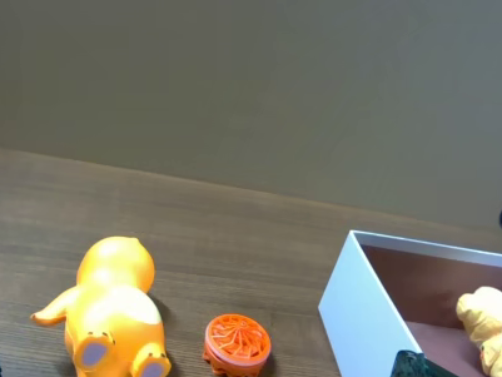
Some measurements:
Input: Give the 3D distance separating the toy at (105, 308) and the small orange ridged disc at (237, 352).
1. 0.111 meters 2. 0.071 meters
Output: 1.
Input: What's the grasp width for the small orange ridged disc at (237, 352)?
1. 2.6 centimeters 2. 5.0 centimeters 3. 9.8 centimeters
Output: 2.
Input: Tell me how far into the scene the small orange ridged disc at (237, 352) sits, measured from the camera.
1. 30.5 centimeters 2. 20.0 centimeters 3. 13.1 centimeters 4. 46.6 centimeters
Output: 1.
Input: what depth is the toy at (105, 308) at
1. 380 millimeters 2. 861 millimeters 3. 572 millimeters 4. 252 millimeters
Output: 4.
